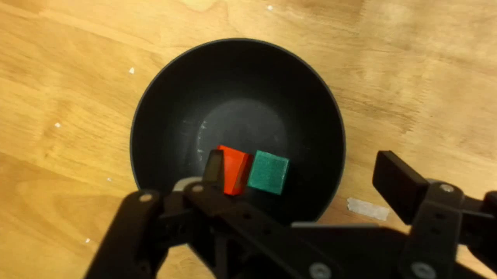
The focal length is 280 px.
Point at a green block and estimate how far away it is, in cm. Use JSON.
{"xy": [269, 172], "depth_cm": 26.1}
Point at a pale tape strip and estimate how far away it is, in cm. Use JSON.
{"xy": [367, 209], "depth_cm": 27.3}
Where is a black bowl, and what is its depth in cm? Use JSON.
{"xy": [241, 73], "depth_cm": 26.5}
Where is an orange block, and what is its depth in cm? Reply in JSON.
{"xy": [235, 170], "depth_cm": 25.2}
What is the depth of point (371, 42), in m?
0.28
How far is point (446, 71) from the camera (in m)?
0.27
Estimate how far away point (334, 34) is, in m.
0.28
